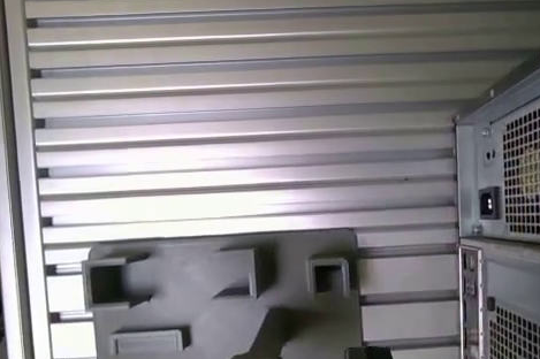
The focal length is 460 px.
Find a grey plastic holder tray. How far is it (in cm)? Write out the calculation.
Position in the image: (211, 322)
Endpoints: (97, 349), (359, 321)
Size in pixels = sqrt((359 - 97)^2 + (349 - 321)^2) = 263 px
Real size ≈ 21.5 cm
Depth = focal length * real size / size in pixels = 460 * 21.5 / 263 = 37.6 cm
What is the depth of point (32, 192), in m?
0.368
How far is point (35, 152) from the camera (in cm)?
36.8
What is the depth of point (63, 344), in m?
0.374
